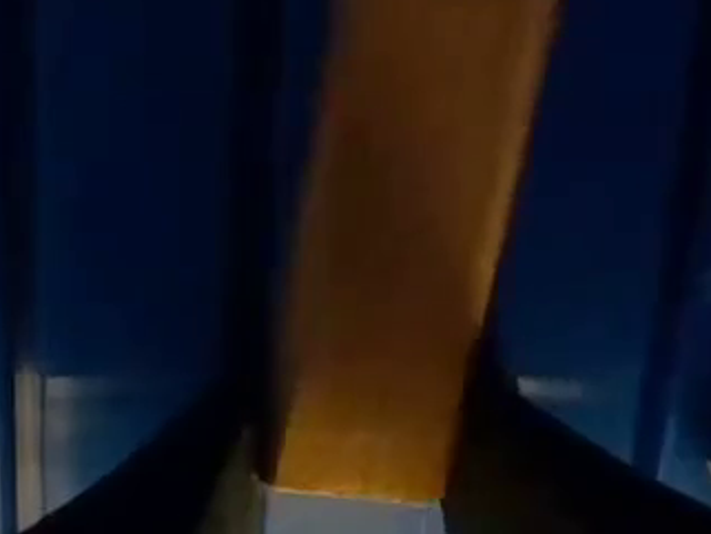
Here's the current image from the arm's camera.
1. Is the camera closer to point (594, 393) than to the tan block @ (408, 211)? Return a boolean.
False
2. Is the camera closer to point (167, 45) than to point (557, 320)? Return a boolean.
True
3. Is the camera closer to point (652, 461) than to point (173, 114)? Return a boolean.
False
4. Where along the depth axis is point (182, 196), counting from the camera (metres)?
The camera is 0.100 m from point (182, 196).
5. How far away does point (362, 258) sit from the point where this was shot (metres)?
It's roughly 0.091 m from the lens.
